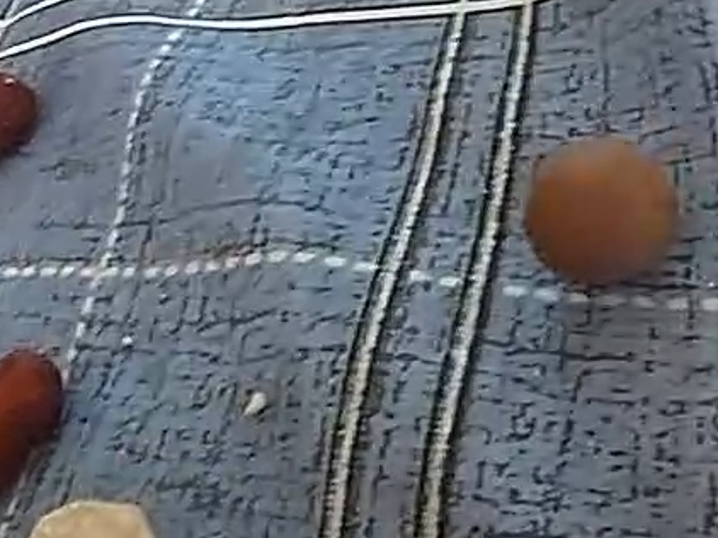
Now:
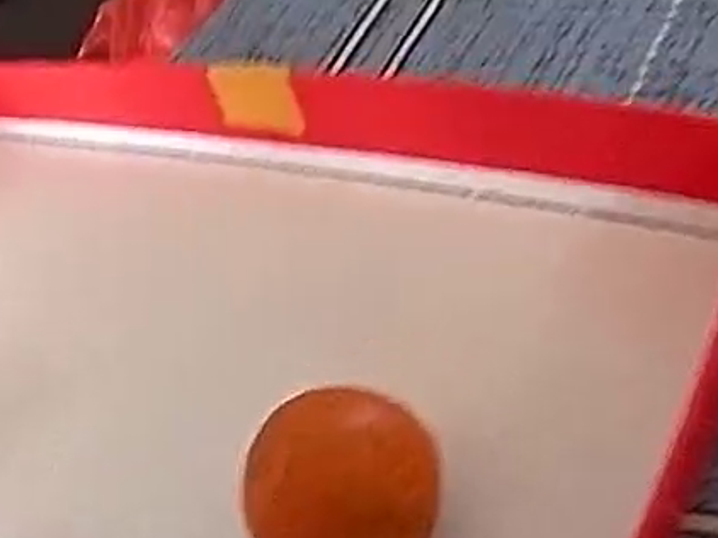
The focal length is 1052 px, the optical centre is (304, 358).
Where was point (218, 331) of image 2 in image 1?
out of view
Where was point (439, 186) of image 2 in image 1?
out of view
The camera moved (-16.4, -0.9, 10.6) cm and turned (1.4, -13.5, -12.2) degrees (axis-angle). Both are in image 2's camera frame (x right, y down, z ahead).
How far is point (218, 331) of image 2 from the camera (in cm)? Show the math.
Same point in image 1: out of view, so can't triangulate
Estimated depth ≈ 22.7 cm
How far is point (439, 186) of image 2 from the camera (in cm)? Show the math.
Same point in image 1: out of view, so can't triangulate
Estimated depth ≈ 22.4 cm
